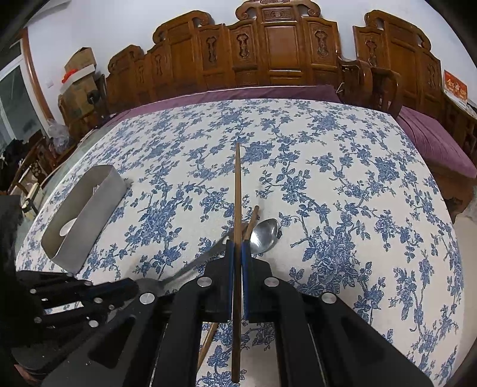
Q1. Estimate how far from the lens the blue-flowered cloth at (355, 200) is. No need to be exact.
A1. about 20cm

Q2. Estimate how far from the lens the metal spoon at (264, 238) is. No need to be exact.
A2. about 19cm

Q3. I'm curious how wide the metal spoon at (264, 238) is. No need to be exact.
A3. about 3cm

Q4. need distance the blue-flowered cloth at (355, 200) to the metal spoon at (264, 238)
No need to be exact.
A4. about 13cm

